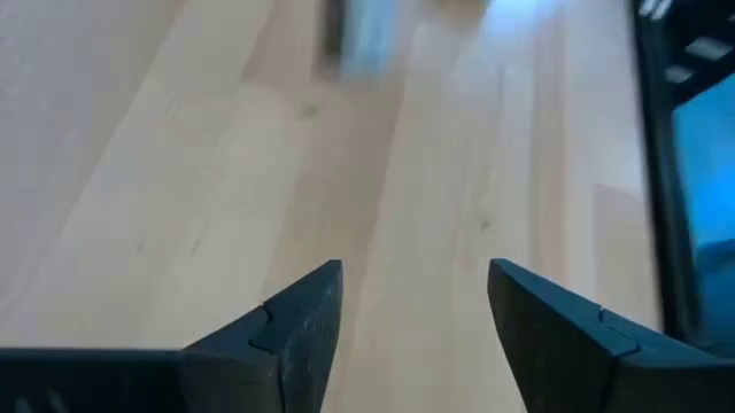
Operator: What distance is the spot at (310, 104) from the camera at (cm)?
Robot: About 22.4 centimetres.
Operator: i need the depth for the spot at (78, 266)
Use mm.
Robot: The spot at (78, 266) sits about 174 millimetres away.
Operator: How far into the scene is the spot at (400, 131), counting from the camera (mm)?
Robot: Approximately 233 millimetres.
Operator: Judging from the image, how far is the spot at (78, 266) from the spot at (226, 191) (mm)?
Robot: Approximately 76 millimetres.
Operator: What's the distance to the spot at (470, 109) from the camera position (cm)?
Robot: I'd say 25.2 centimetres.
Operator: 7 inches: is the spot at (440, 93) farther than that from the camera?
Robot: yes
